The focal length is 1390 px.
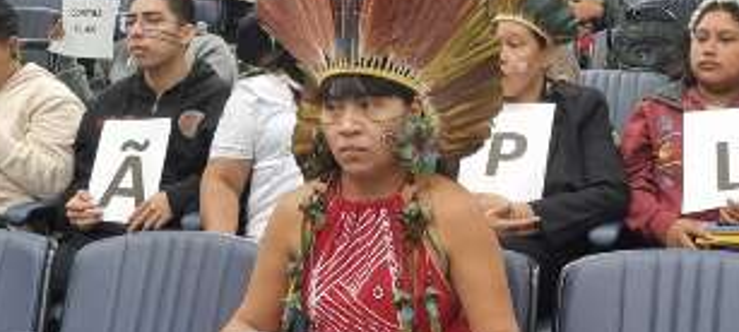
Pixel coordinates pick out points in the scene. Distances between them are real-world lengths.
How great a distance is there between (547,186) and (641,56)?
1.43 meters

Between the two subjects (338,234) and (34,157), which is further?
(34,157)

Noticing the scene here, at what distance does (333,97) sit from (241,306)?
1.58 ft

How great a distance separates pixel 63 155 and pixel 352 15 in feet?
6.62

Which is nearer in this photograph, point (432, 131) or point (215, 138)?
point (432, 131)

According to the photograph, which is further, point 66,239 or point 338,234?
point 66,239

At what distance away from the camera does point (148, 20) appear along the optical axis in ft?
13.5

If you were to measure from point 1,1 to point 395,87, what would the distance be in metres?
2.24

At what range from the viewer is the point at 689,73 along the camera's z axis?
12.2 feet

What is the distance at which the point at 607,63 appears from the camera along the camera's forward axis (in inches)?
212

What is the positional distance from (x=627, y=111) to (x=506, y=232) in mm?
1300

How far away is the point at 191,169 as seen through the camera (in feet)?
13.5

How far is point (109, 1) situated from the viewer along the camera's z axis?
222 inches

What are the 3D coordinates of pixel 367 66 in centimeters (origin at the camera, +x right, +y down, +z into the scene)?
(0, -18, 247)

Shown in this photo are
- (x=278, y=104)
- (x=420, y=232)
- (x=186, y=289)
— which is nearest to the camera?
(x=420, y=232)

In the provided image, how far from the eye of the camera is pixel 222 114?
13.2ft

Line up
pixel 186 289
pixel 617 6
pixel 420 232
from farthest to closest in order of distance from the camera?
1. pixel 617 6
2. pixel 186 289
3. pixel 420 232

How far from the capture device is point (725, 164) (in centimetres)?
344

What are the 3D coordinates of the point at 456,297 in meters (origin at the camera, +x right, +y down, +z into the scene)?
(0.16, 0.24, 2.54)

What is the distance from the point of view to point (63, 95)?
4.33 m

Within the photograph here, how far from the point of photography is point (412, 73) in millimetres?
2494

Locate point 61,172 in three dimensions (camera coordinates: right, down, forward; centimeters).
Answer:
(-92, 2, 424)

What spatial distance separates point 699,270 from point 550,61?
1.28 m
